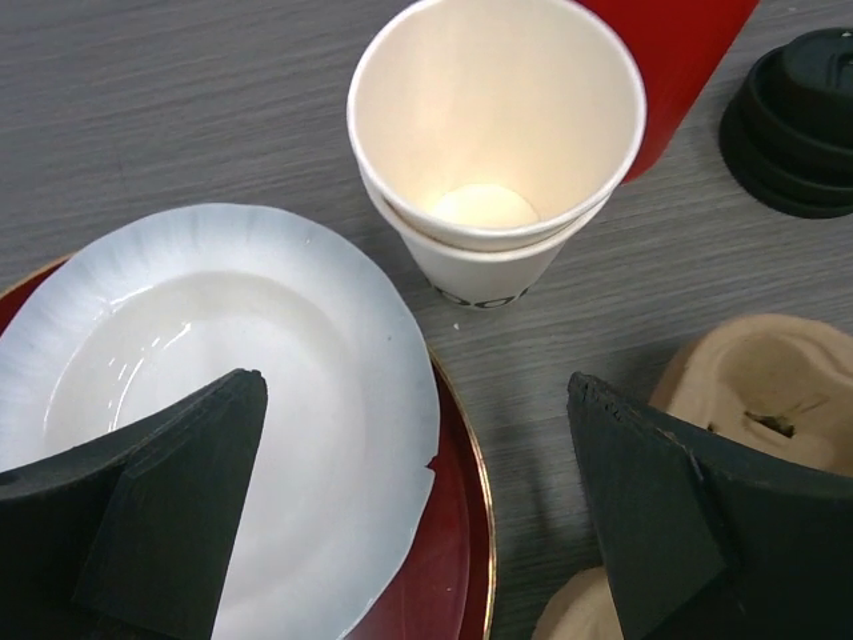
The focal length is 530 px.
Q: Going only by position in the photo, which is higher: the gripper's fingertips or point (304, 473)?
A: the gripper's fingertips
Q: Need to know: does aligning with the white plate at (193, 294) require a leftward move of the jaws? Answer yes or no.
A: yes
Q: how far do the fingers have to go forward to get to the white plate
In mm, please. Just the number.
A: 90
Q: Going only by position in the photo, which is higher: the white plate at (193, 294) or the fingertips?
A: the white plate at (193, 294)
